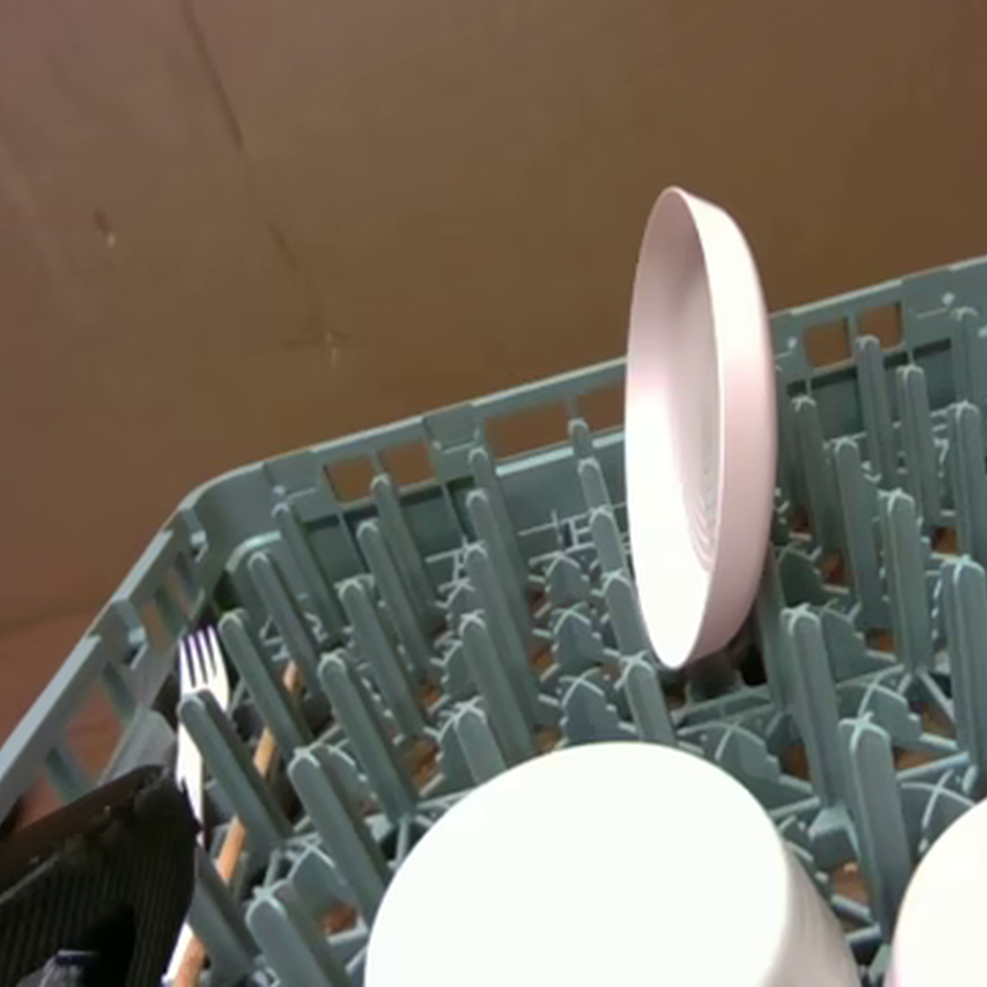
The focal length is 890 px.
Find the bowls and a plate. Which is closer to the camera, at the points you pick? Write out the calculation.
Bowls: at (618, 906), depth ≈ 18.1 cm
Plate: at (697, 426), depth ≈ 38.8 cm
Depths: 18.1 < 38.8
Closer: bowls
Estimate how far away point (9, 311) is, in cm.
56.0
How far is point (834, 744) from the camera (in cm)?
28.0
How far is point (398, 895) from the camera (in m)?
0.20
